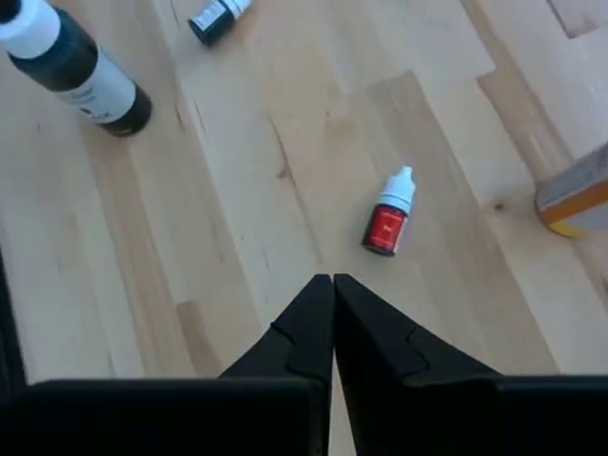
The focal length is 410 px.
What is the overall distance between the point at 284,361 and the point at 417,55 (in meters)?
0.231

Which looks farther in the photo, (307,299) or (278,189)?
(278,189)

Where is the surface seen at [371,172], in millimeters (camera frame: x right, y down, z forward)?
(38, -31, 236)

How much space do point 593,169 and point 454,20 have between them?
129 mm

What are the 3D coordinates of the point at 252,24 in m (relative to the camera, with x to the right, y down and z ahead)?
(-0.033, -0.130, 0.263)

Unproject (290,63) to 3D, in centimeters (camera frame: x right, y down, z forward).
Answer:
(-0.8, -10.1, 25.4)

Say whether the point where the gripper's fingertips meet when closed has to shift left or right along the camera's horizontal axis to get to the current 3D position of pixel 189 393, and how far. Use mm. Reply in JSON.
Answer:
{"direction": "left", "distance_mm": 20}

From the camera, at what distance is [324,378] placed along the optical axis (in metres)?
0.060

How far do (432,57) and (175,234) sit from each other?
184mm

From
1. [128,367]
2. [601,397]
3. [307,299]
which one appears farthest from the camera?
[128,367]

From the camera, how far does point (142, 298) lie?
24.0cm

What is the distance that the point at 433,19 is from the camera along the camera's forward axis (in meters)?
0.248

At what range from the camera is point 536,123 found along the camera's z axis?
0.229 m

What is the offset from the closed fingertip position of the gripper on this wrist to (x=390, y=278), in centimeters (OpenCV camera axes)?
(3.7, 0.9, 11.5)

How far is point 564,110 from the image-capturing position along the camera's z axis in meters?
0.228

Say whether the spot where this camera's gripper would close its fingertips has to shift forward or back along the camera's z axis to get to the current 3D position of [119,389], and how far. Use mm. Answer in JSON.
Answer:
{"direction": "back", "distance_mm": 74}

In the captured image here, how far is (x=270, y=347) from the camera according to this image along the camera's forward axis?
0.068 m

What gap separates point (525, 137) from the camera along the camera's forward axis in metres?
0.228

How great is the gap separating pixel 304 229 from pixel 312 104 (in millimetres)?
76

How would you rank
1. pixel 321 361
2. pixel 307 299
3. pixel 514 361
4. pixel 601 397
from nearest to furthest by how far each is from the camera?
1. pixel 601 397
2. pixel 321 361
3. pixel 307 299
4. pixel 514 361

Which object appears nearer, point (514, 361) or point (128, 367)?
point (514, 361)

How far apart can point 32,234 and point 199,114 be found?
0.129m

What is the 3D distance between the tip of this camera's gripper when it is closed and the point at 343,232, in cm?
12.5

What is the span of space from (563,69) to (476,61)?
47mm

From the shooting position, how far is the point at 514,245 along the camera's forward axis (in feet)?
0.719

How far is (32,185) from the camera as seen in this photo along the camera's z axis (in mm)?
263

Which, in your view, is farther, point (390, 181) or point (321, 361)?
point (390, 181)
